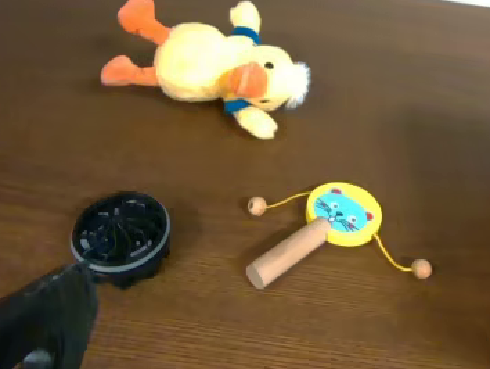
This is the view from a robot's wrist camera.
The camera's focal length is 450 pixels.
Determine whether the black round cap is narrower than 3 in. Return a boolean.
True
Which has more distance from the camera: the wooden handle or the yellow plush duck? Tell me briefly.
the yellow plush duck
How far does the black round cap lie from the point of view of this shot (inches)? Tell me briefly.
I'd estimate 9.5 in.
